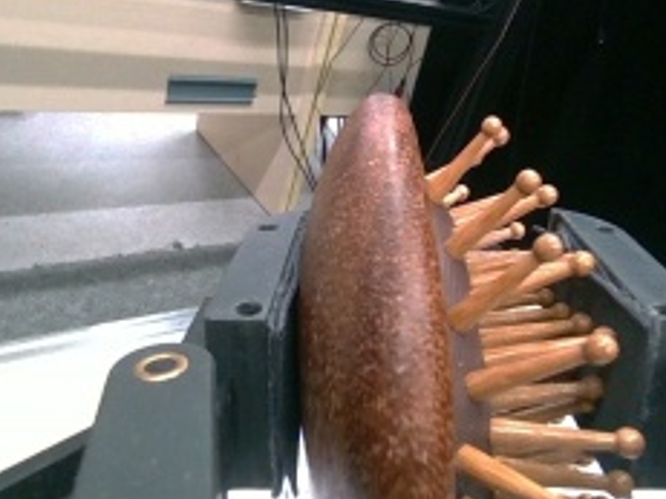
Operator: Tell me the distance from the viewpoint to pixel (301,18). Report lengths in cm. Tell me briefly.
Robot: From the viewpoint of this photo, pixel (301,18) is 140 cm away.
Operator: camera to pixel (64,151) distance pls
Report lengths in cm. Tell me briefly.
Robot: From the viewpoint of this photo, pixel (64,151) is 176 cm away.
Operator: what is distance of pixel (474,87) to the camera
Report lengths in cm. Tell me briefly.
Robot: Relative to the camera, pixel (474,87) sits at a depth of 131 cm.
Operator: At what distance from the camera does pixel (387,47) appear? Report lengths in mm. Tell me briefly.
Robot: Relative to the camera, pixel (387,47) sits at a depth of 1584 mm.
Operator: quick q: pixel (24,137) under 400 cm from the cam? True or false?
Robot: True.
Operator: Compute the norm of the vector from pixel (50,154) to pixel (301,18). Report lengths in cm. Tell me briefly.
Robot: The distance of pixel (50,154) from pixel (301,18) is about 81 cm.
